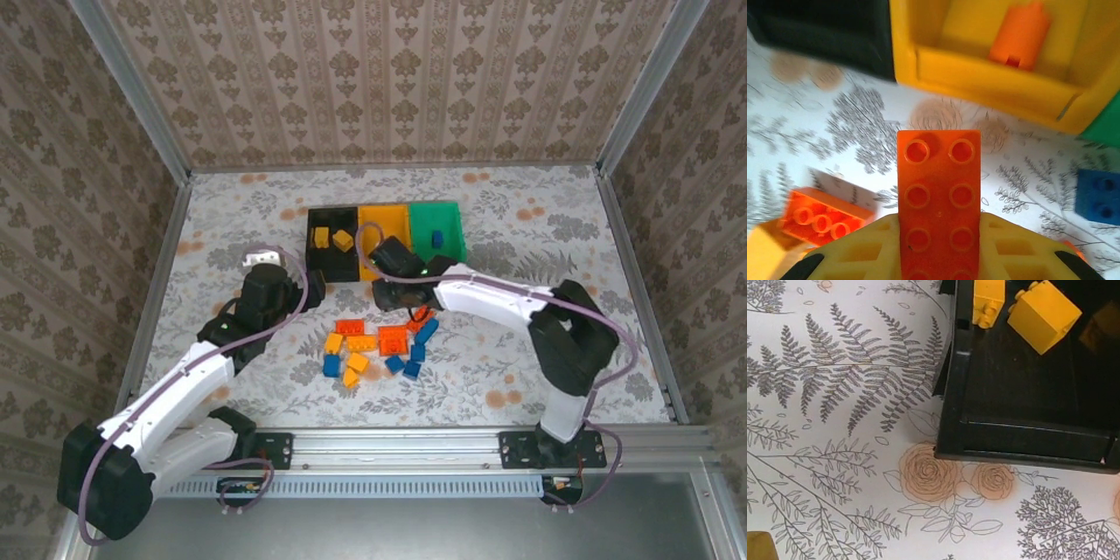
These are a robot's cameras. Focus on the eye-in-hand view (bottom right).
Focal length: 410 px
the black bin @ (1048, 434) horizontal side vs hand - Right
